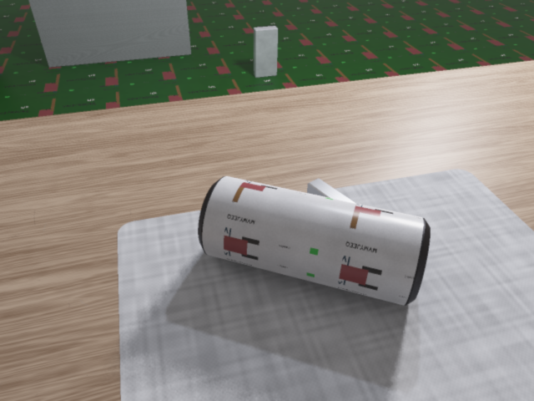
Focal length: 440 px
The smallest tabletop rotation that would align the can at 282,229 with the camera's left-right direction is 18 deg.
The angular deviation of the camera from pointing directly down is 51 deg.
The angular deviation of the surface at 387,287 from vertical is 2 deg.
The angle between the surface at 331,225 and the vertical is 64 deg.
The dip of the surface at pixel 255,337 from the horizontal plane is 0 deg.
